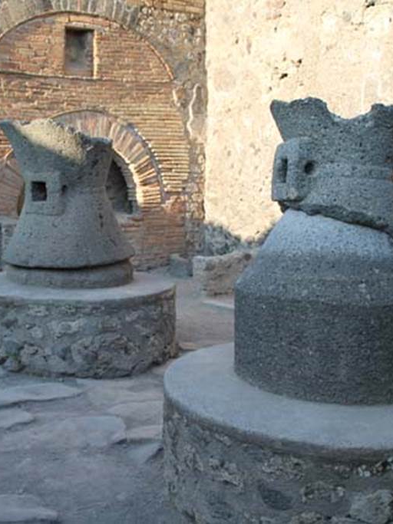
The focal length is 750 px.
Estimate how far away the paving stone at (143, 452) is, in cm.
367.6
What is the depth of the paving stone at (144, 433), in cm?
388.9
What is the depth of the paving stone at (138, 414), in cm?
427.3
